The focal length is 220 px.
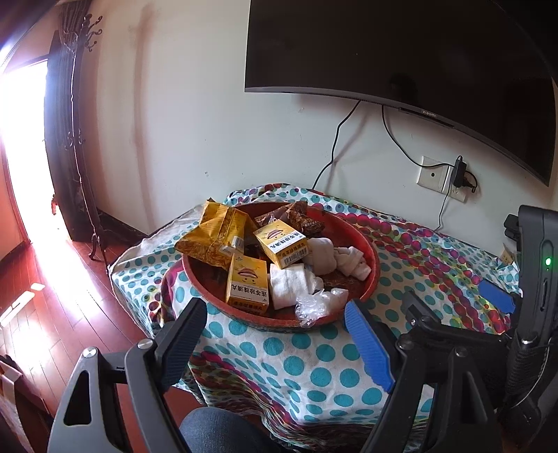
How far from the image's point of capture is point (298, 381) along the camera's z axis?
0.208m

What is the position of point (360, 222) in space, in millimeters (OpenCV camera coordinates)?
(211, -44, 505)

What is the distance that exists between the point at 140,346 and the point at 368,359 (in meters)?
0.103

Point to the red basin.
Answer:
[369, 254]

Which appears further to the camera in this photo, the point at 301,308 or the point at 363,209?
the point at 363,209

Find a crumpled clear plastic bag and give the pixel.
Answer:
(317,303)

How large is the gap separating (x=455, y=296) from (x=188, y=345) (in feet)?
1.485

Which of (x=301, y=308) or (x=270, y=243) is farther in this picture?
(x=270, y=243)

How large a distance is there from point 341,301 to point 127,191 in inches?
57.83

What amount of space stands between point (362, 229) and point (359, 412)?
15.72 inches

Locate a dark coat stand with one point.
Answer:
(75,139)

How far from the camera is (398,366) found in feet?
0.210

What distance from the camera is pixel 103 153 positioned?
3.732 feet

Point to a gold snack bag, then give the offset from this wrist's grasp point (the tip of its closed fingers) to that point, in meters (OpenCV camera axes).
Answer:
[216, 235], offset (-0.094, -0.043, 0.204)

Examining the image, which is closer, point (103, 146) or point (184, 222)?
point (184, 222)

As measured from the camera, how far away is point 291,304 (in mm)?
272

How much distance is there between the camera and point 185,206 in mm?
955

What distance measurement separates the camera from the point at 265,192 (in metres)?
0.617

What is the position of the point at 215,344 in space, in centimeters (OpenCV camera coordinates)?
(-8.7, 15.0, 27.6)

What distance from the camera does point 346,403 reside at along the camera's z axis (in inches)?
7.32

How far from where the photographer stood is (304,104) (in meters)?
0.528
